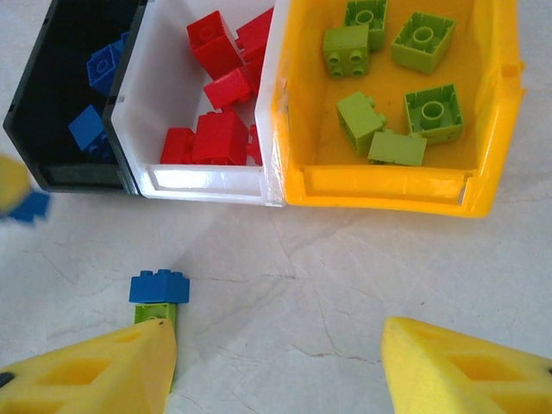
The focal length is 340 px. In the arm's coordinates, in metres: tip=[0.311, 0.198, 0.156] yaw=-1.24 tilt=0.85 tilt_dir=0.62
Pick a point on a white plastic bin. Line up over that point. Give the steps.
White plastic bin: at (207, 184)
Spot straight below the gripper: (344, 332)
Offset right in the image ≈ -0.085 m
Offset up in the image ≈ 0.101 m
Image right, in the arm's axes = (cos(yaw), sin(yaw)) = (cos(-1.24), sin(-1.24)) = (0.325, -0.946)
Image up, in the arm's axes = (-sin(yaw), cos(yaw)) = (0.946, 0.325)
Move = offset right × image right + offset up × image up = -0.085 × (0.325, -0.946) + 0.101 × (0.946, 0.325) = (0.068, 0.113) m
Goal = tip + move = (0.311, 0.198) + (0.068, 0.113) = (0.379, 0.311) m
Distance to move = √(0.068² + 0.113²) = 0.132 m
Lined up already (within 0.02 m)? 0.132 ≥ 0.02, so no
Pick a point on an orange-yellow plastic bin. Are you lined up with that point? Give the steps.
Orange-yellow plastic bin: at (379, 185)
Spot straight below the gripper: (344, 332)
Offset right in the image ≈ 0.031 m
Offset up in the image ≈ 0.082 m
Image right, in the arm's axes = (cos(yaw), sin(yaw)) = (cos(-1.24), sin(-1.24)) = (0.325, -0.946)
Image up, in the arm's axes = (-sin(yaw), cos(yaw)) = (0.946, 0.325)
Move = offset right × image right + offset up × image up = 0.031 × (0.325, -0.946) + 0.082 × (0.946, 0.325) = (0.088, -0.003) m
Goal = tip + move = (0.311, 0.198) + (0.088, -0.003) = (0.399, 0.195) m
Distance to move = √(0.088² + (-0.003)²) = 0.088 m
Lined up (within 0.02 m)? 0.088 ≥ 0.02, so no
